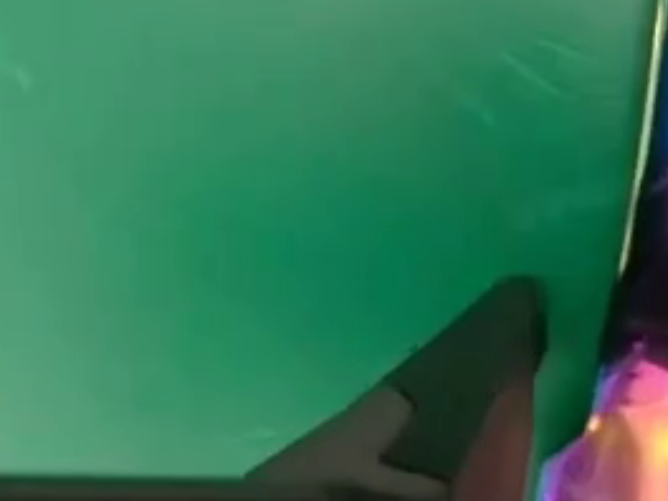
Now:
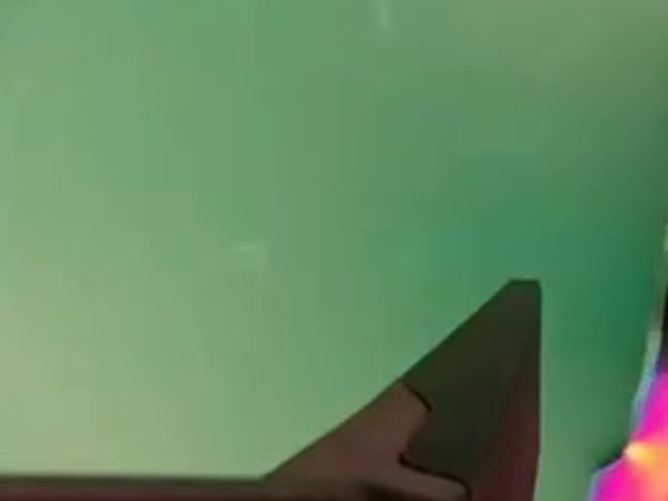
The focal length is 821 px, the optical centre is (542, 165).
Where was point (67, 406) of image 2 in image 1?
out of view
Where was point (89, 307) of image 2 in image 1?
out of view
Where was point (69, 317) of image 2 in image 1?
out of view
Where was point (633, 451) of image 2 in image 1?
moved
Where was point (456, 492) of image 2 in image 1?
on the gripper
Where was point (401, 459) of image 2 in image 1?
on the gripper
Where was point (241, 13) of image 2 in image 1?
out of view
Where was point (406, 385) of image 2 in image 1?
on the gripper
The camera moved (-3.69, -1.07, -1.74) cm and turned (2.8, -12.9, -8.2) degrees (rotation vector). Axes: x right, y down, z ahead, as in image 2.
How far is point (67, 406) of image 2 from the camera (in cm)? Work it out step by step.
Same point in image 1: out of view, so can't triangulate
Depth by eye ~ 14.2 cm
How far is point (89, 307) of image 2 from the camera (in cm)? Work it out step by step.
Same point in image 1: out of view, so can't triangulate
Depth by eye ~ 13.9 cm
